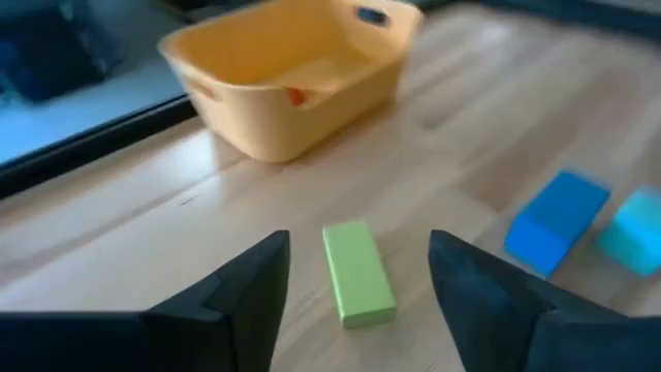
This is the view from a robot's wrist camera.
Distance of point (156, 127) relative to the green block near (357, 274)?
25.2 centimeters
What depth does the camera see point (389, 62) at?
29.5 centimeters
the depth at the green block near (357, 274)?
19.0 centimeters
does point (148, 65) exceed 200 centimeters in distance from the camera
yes
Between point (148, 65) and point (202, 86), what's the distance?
275.1 centimeters
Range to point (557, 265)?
18.8 centimeters
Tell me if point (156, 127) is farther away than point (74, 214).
yes
